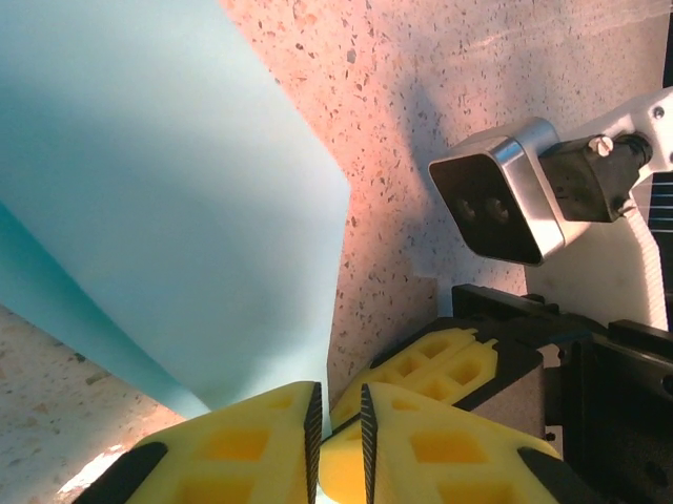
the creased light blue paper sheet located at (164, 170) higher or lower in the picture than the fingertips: higher
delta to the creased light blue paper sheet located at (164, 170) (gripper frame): left: 2 in, then up: 2 in, then forward: 1 in
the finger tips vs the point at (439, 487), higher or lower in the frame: higher
